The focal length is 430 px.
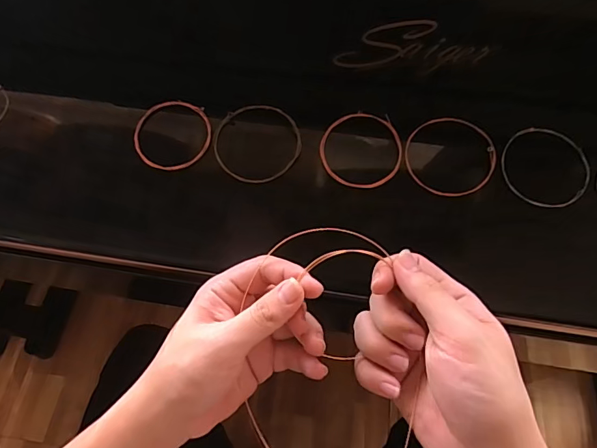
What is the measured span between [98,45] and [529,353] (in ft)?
3.705

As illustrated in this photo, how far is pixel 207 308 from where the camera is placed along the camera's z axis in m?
0.260

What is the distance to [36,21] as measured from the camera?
0.562 metres

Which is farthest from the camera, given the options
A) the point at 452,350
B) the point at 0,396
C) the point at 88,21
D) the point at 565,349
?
the point at 565,349

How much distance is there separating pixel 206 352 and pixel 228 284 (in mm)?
47

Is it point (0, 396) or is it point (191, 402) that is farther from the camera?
point (0, 396)

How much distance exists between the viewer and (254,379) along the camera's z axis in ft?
0.942

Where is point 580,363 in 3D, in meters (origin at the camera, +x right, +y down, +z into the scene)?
(0.675, 0.336, 1.089)

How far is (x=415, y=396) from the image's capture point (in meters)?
0.258

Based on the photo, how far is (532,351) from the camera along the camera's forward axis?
1.086 metres

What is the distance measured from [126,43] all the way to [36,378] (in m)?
0.843

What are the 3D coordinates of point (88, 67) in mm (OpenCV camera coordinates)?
(-330, -246, 663)

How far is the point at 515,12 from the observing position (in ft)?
2.125

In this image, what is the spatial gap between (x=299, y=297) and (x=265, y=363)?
0.069 meters

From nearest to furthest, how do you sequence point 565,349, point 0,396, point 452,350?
point 452,350, point 0,396, point 565,349

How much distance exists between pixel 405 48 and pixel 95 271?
101.4cm

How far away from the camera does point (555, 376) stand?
3.462 ft

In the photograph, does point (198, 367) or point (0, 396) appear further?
point (0, 396)

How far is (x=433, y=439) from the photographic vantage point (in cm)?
24.3

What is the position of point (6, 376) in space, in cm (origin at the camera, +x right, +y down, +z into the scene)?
(-71.0, 37.1, 101.0)

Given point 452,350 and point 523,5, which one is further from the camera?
point 523,5

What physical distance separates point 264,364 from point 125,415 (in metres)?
0.090

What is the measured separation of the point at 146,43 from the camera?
0.707 meters
